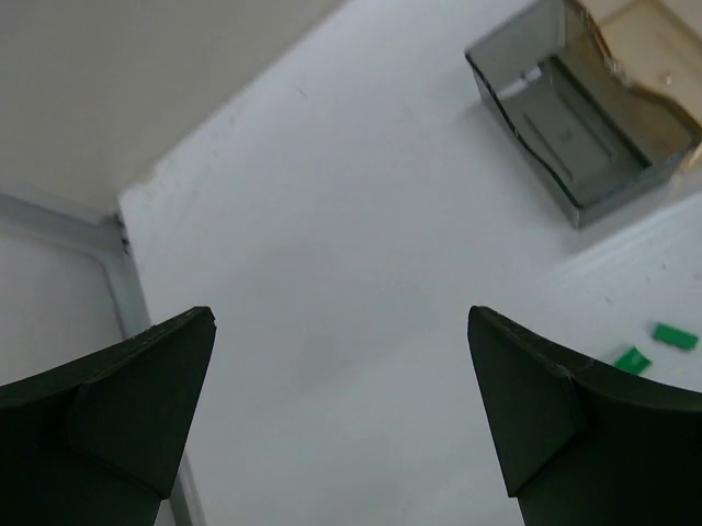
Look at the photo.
Sweeping left in the camera image, does the gripper travel away from or toward the small dark green lego located at x=669, y=334?
1. toward
2. away from

2

Which side of the grey bin located at x=603, y=139 would you tap to send it toward the middle of the picture, right or left?
1. left
2. right

2

